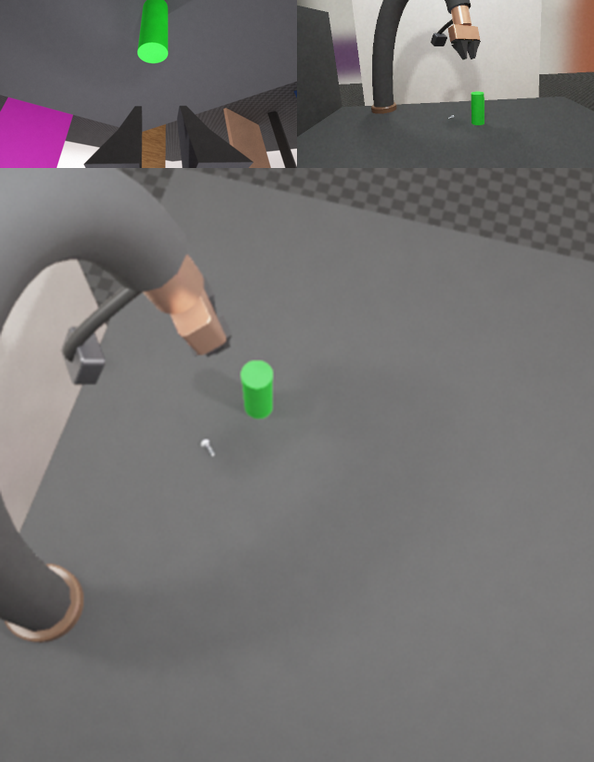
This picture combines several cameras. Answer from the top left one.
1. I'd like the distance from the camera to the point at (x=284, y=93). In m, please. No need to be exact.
Around 1.71 m
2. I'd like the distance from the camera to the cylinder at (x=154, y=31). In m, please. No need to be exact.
Around 0.21 m
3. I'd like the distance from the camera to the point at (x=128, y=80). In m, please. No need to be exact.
Around 0.44 m
